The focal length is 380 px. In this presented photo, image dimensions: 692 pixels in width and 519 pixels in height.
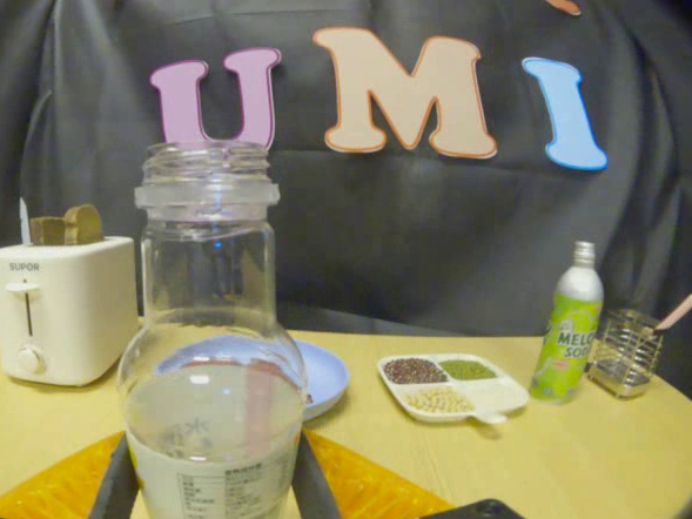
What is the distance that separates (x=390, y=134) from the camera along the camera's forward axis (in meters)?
0.704

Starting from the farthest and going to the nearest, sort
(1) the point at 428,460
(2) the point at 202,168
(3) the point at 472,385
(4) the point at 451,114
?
(4) the point at 451,114 → (3) the point at 472,385 → (1) the point at 428,460 → (2) the point at 202,168

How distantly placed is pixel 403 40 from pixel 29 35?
1009 mm

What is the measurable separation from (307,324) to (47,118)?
93.0 centimetres

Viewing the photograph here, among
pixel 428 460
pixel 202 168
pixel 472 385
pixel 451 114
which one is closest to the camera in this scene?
pixel 202 168

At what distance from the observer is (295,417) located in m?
0.110

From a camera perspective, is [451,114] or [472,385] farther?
[451,114]

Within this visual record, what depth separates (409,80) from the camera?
27.25 inches

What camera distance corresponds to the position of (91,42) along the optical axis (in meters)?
0.743

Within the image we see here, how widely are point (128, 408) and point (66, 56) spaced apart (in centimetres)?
120.3

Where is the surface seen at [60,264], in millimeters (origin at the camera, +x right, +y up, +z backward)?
(-266, -1, -292)

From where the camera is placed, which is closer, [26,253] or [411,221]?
[26,253]

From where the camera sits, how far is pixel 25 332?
0.923 ft

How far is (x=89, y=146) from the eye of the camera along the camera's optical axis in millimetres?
772

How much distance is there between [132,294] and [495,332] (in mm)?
658

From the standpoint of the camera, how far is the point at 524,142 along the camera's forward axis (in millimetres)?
686

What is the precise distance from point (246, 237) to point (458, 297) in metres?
0.681

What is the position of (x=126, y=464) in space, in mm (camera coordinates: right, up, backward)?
(-70, -82, -98)

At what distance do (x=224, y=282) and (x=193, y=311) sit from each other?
0.013 metres

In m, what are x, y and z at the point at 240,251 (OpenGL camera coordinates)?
(-0.028, 0.002, -0.100)

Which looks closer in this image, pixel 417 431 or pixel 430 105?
pixel 417 431

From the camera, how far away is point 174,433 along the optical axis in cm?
8.8

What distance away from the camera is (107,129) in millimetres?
765
